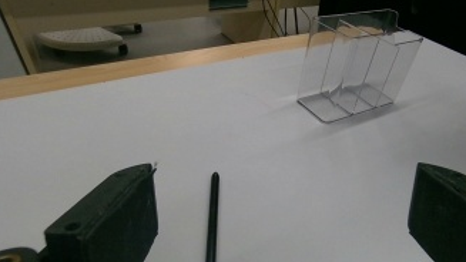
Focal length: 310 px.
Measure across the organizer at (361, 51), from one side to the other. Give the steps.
True size: about 12.6 cm
Edges: (351, 114), (370, 12)
Size in the image = sqrt((370 - 351)^2 + (114 - 12)^2) = 104 px
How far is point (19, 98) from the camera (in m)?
0.341
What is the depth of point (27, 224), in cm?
22.4
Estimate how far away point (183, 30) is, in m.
2.120
